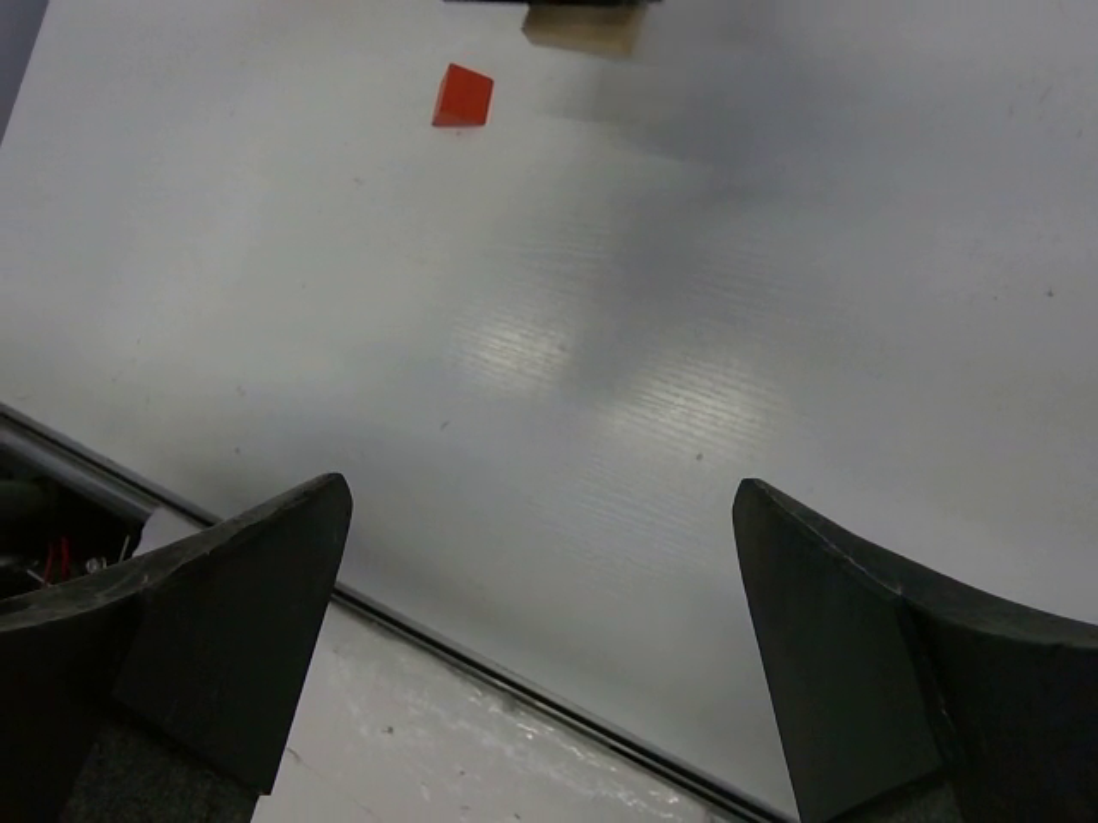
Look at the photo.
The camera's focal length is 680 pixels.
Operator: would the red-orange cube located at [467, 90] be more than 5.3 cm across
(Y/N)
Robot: N.
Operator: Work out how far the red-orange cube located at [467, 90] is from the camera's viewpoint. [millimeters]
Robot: 400
